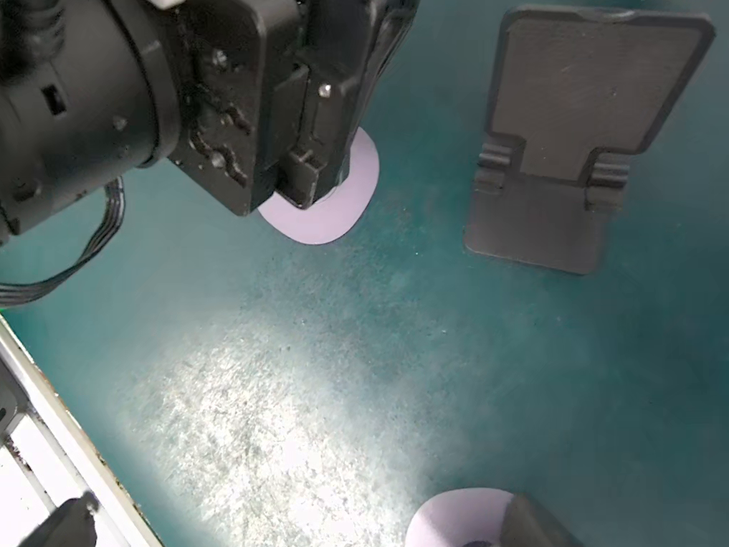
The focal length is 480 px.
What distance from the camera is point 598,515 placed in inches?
10.84

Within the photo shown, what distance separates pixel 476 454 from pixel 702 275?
14.6 centimetres

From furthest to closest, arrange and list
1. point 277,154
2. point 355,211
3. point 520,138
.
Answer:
point 355,211, point 520,138, point 277,154

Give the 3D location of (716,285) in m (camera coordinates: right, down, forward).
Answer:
(0.177, 0.005, 0.277)

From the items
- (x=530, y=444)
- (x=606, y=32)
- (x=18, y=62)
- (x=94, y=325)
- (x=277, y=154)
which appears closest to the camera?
(x=18, y=62)

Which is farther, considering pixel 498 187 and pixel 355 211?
pixel 355 211

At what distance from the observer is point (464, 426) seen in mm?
290

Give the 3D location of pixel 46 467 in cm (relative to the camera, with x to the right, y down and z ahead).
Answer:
(-23.4, 13.4, 33.1)

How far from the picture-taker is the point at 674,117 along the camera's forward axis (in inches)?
11.35

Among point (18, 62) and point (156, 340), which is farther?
point (156, 340)

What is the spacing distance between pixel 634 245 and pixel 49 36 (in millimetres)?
287

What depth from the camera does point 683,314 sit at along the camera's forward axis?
27.8 centimetres

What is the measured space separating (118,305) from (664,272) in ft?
1.12

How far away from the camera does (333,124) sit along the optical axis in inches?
5.42

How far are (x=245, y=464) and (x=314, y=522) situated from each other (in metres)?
0.05

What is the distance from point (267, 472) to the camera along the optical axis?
30.5 cm

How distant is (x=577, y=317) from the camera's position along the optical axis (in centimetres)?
28.6

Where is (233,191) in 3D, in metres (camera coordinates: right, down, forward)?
(-0.041, -0.024, 0.145)

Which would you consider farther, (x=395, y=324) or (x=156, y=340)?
(x=156, y=340)

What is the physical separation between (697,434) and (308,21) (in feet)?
0.88

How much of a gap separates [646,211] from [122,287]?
0.34 metres

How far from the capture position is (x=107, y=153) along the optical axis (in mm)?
109

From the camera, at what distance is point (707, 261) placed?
27.9 cm
